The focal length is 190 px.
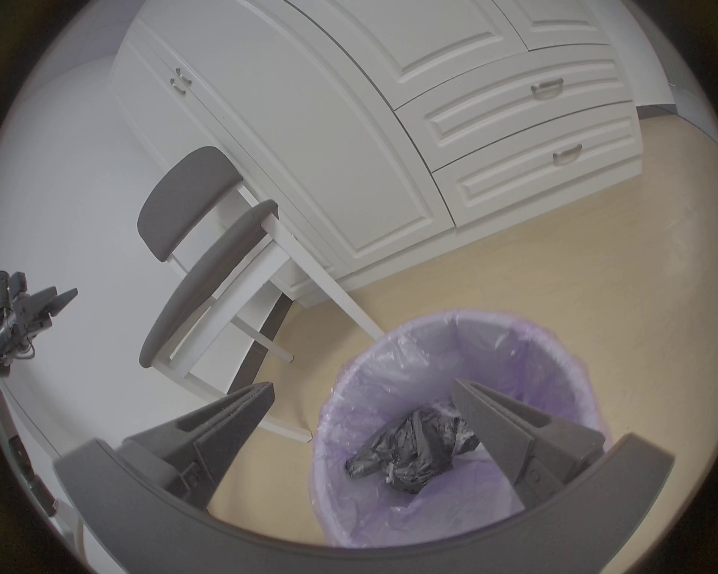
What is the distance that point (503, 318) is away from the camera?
0.140m

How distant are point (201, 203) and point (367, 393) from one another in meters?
0.669

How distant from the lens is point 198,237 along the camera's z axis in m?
0.814

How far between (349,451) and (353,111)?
636mm

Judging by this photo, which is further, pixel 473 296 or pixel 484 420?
pixel 473 296

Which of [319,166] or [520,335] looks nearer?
[520,335]

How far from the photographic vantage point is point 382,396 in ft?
0.676

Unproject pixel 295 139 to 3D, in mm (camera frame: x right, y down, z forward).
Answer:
(-173, -409, 440)

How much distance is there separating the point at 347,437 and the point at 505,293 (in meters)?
0.439

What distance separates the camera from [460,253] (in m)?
0.576

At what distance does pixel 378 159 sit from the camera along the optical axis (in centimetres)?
45.1

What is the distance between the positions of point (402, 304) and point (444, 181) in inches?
14.70

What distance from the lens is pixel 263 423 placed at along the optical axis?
36.9 centimetres

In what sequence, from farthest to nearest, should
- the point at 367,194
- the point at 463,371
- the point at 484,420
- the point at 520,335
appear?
1. the point at 367,194
2. the point at 463,371
3. the point at 520,335
4. the point at 484,420

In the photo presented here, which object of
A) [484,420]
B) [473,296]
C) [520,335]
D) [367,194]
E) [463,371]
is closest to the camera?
[484,420]

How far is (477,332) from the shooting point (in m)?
0.161

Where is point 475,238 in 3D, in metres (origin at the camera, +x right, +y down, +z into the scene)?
(0.373, -0.157, 0.558)

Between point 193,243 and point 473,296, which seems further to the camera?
point 193,243

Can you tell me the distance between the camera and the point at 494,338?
0.148 m

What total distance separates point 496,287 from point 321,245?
565mm

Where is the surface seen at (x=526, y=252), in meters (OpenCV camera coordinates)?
(0.441, -0.091, 0.409)

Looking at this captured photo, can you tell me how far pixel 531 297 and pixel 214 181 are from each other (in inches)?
35.31

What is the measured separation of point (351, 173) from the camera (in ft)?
1.610
